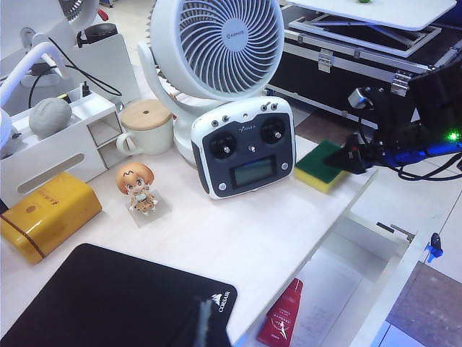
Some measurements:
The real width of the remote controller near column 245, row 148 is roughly 172 mm.
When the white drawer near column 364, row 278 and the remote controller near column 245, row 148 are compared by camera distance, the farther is the white drawer.
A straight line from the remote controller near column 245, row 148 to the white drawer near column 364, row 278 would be 339 mm long.
